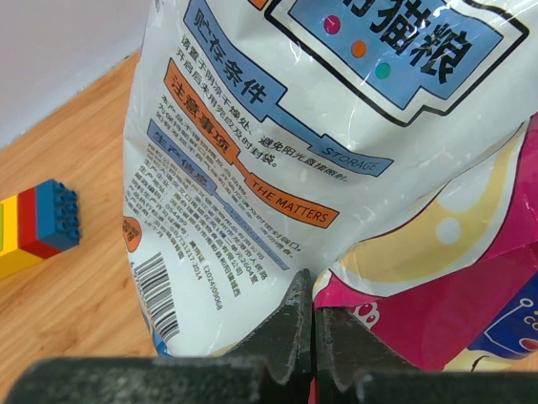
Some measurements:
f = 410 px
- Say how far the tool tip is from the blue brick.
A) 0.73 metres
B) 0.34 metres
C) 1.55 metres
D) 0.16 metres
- B)
